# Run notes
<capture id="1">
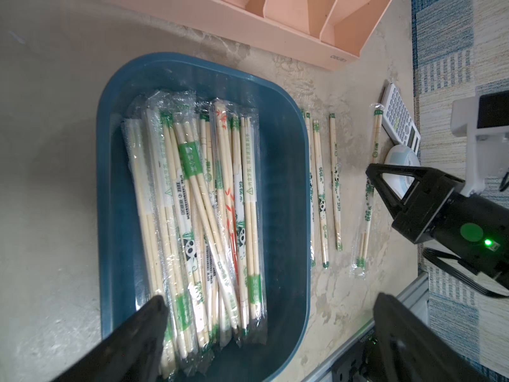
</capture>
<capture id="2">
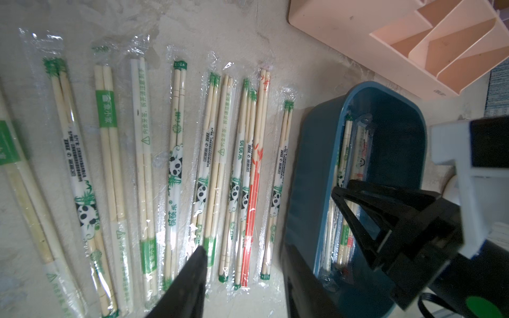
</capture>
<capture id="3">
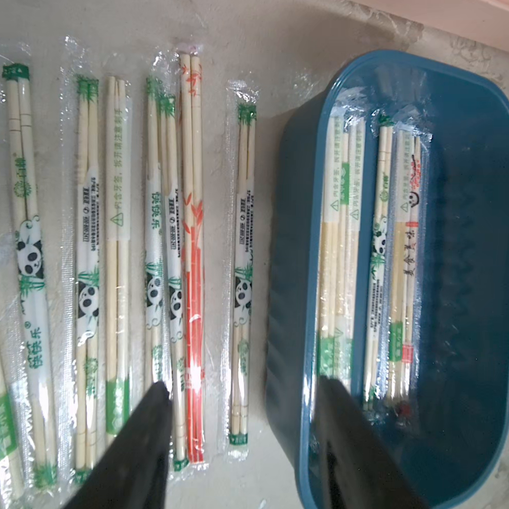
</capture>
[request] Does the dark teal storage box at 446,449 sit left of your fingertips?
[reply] No
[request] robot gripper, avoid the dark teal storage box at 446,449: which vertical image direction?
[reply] Up
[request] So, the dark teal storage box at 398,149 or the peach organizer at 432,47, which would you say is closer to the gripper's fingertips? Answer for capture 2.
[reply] The dark teal storage box
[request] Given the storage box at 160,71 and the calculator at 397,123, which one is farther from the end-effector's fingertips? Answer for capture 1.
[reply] The calculator
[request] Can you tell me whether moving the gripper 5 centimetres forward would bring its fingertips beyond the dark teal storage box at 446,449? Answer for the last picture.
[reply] No
